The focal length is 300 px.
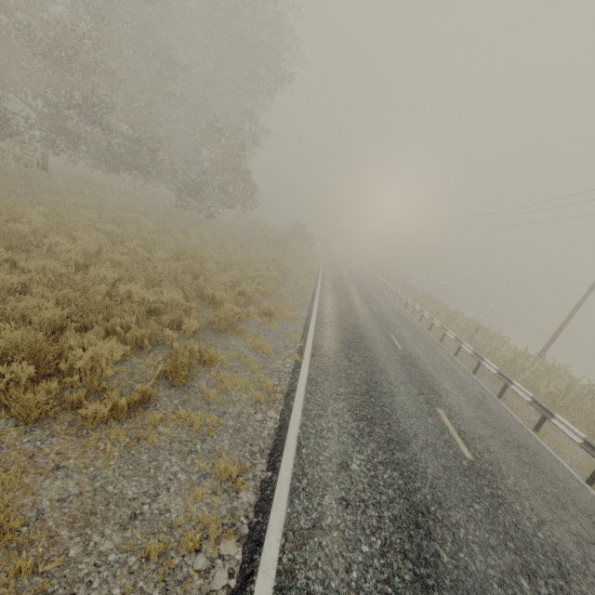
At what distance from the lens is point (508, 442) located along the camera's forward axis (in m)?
7.41

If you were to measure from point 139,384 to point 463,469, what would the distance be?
5.95 meters

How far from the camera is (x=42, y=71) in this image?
46.1ft

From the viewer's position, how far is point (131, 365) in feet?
17.0

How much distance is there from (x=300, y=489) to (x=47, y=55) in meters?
18.7

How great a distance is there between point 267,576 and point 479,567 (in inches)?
108

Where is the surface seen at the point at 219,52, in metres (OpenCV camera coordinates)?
(-5.81, -18.35, 22.28)

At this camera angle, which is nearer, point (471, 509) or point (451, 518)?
point (451, 518)

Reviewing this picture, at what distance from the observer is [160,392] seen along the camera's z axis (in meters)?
4.81

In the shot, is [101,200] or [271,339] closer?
[271,339]

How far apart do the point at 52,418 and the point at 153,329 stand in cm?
239

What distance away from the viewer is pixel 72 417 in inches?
150

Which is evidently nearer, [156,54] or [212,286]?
[212,286]

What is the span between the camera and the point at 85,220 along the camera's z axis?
12.3 meters

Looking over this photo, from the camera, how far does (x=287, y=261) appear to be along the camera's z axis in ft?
67.7

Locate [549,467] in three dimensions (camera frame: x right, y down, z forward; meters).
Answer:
(6.05, 4.07, 7.13)

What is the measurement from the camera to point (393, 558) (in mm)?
3398

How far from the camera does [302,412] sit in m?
5.49

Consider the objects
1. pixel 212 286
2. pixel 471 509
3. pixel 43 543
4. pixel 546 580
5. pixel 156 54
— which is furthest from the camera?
pixel 156 54

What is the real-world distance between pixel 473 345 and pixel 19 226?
821 inches

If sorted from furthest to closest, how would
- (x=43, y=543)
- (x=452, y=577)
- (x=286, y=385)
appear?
(x=286, y=385), (x=452, y=577), (x=43, y=543)

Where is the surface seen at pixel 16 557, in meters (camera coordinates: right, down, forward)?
(-2.26, 2.09, 2.39)

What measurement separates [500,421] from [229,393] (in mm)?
8043
